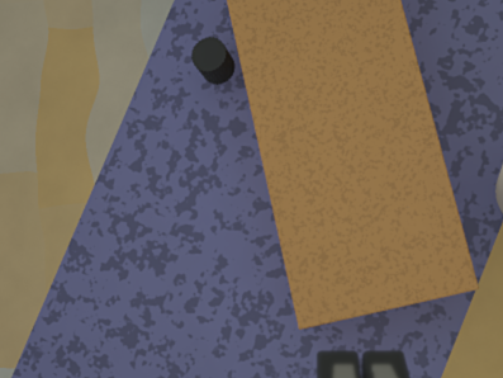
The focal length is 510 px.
[request] how far to strafe and how far to raise or lower to aim at the cap
Round it.
[reply] Needs 8 centimetres left and 3 centimetres up to point at the cap.
[request] How far does the hand need to go straight ahead to be even with the box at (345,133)? Round it.
[reply] That'd be 25 centimetres.
[request] What's the planar correction from the current tool axis to the point at (103,6)? Round it.
[reply] Correction is 19 centimetres left and 7 centimetres up.
[request] How far should I advance the hand so its fingertips are level with the cap? Round it.
[reply] 32 centimetres in the pointing direction.
[request] How far past the fingertips, in the pointing direction, is the point at (264,316)? Round it.
[reply] The point at (264,316) is 23 centimetres ahead.
[request] Is the point at (246,118) still farther away than 13 centimetres along the line the tool tip is pointing?
[reply] yes
[request] Which way to the point at (246,118) from the tool tip, left or right?
[reply] Hmm, left.
